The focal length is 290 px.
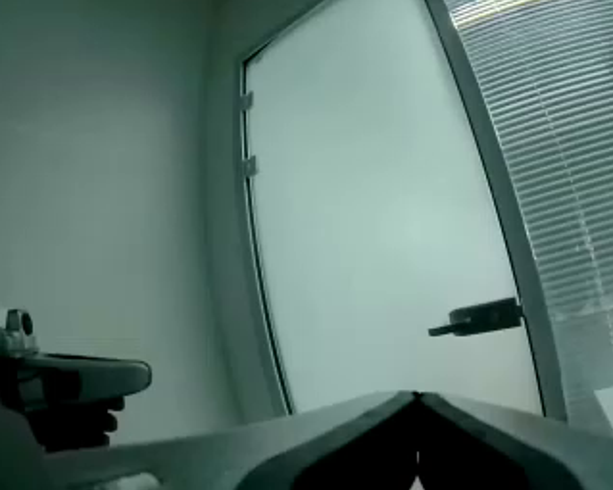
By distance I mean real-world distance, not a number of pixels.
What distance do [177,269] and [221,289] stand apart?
0.19m

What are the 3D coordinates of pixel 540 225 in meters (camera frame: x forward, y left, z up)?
(0.527, -0.543, 0.048)

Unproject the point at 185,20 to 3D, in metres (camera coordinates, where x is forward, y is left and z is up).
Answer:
(1.457, 0.769, 1.213)

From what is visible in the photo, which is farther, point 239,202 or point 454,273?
point 239,202

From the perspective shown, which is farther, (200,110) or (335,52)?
(200,110)

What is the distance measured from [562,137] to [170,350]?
57.91 inches

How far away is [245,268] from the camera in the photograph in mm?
1175

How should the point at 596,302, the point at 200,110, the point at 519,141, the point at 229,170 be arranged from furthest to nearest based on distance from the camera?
the point at 200,110, the point at 229,170, the point at 519,141, the point at 596,302

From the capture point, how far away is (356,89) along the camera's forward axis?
0.90 metres

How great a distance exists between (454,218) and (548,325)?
1.196 ft

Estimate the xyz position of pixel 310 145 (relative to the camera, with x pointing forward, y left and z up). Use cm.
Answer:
(101.4, -0.2, 34.8)

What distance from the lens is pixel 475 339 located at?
62.5 cm

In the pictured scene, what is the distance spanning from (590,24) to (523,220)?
0.64m

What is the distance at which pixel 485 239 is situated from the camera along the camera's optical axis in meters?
0.62

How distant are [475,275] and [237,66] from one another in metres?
1.41

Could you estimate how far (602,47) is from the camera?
400 millimetres

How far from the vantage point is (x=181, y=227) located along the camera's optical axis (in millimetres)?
1293

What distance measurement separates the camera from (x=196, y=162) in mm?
1402

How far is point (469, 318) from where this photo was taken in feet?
1.88

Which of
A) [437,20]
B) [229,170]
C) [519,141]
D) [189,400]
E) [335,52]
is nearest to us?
[519,141]

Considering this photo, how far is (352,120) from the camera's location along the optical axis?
0.90 metres

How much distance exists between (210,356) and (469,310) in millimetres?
1057

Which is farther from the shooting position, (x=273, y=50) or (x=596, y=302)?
(x=273, y=50)
